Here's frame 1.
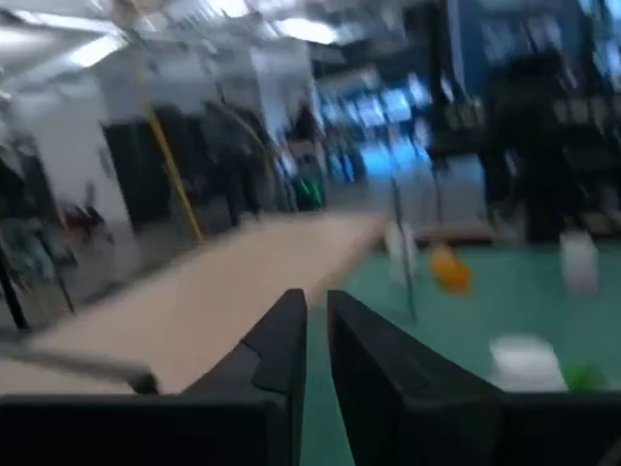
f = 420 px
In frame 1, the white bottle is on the right.
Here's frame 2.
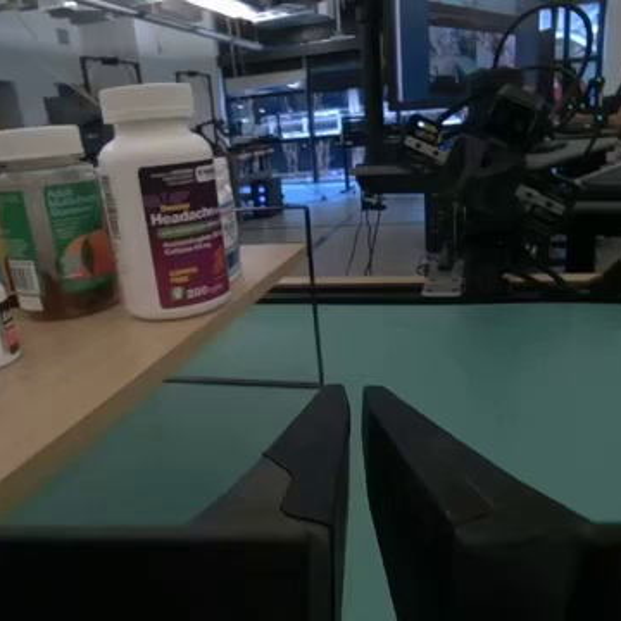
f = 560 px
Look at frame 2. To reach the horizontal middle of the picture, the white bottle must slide right.
